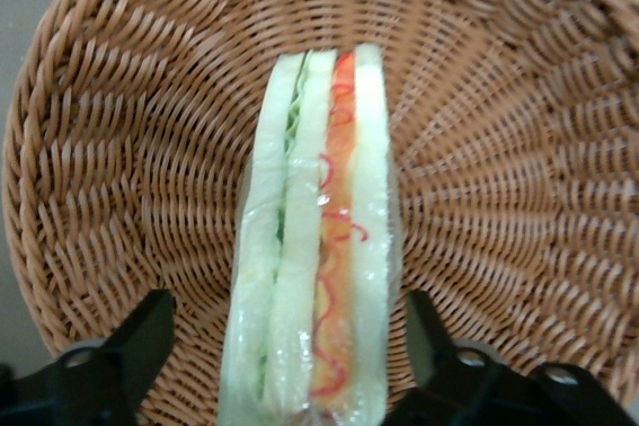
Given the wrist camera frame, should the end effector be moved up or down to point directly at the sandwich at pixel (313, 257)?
Up
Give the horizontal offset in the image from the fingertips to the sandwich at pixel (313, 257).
0.8 cm right
